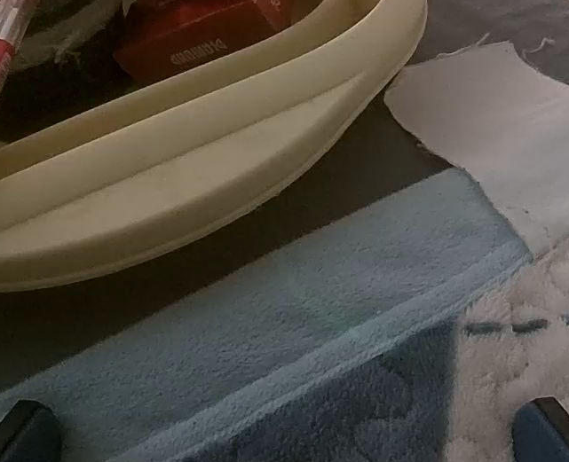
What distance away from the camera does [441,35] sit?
9.27 inches

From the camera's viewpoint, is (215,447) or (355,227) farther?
(355,227)

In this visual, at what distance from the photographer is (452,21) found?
24.3 cm

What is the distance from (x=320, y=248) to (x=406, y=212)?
0.030m

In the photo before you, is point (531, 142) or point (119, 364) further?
point (531, 142)

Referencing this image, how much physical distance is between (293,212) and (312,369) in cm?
5.6

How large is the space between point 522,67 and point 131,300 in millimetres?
182

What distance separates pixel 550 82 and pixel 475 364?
0.462ft

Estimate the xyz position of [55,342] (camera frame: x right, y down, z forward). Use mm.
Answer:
(-64, 31, 146)

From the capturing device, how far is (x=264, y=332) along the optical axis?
13.8 cm

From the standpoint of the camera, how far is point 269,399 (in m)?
0.127

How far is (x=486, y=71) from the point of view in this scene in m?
0.216

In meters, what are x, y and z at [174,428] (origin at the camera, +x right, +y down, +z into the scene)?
(-0.025, 0.045, 0.121)

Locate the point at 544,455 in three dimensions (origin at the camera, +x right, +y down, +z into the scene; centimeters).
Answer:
(5.5, 4.6, 10.2)

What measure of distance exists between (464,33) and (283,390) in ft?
0.614

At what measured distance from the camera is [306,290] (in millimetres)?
148

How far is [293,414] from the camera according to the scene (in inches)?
4.88

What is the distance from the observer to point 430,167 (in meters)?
0.184

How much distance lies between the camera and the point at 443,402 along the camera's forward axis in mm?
127

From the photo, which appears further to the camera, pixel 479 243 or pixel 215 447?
pixel 479 243

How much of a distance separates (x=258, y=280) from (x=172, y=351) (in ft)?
0.100
